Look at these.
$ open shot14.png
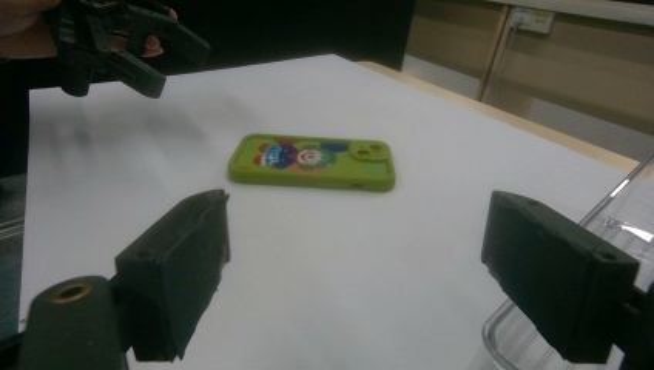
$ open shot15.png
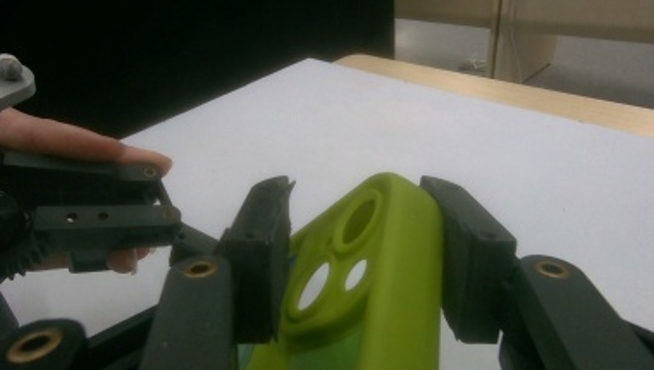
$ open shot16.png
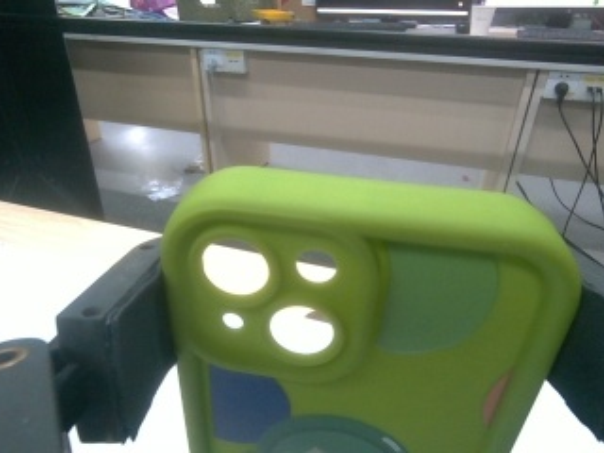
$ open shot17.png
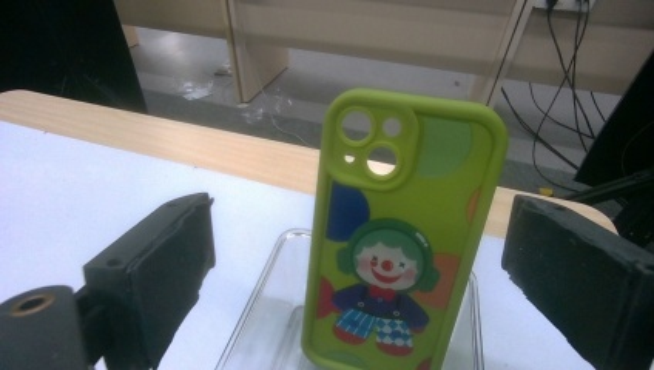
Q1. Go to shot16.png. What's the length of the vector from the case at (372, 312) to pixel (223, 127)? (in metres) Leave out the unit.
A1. 1.759

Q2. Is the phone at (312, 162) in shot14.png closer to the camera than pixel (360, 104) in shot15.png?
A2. yes

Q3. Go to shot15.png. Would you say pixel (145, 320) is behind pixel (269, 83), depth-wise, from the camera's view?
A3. no

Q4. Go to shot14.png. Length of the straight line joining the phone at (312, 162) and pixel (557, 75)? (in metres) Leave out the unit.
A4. 1.627

